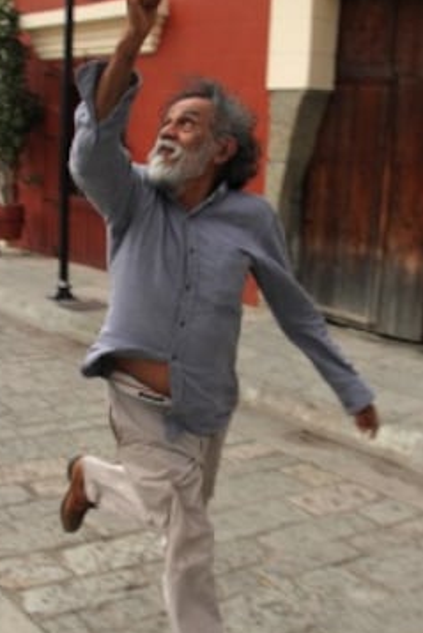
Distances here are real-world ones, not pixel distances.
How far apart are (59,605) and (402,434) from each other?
2610 millimetres

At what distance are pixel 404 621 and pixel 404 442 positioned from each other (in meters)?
2.08

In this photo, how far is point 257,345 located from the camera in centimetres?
760

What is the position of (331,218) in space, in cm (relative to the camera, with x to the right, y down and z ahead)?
(101, -83, 829)

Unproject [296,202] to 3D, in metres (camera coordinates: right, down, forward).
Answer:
(0.73, -0.99, 8.51)

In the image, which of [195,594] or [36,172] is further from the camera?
[36,172]

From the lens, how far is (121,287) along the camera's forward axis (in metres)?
2.78

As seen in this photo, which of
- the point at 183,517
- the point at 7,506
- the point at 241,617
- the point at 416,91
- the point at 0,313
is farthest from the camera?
the point at 0,313

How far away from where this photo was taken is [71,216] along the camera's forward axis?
38.7ft

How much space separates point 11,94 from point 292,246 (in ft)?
16.2

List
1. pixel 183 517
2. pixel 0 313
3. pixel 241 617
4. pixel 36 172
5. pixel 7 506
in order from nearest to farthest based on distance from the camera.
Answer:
pixel 183 517
pixel 241 617
pixel 7 506
pixel 0 313
pixel 36 172

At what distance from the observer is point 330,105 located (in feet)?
27.1

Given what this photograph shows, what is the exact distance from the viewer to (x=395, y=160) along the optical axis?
304 inches

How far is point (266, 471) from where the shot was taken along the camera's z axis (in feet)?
17.0

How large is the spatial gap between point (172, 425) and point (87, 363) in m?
0.31

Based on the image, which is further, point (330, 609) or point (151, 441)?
point (330, 609)

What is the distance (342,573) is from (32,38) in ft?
32.0

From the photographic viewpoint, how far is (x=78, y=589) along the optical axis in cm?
368

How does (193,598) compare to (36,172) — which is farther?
(36,172)

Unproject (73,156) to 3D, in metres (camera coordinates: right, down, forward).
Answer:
(-0.36, -0.42, 2.58)

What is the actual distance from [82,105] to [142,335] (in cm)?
64

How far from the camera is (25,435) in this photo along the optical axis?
221 inches

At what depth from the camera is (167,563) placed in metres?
2.71
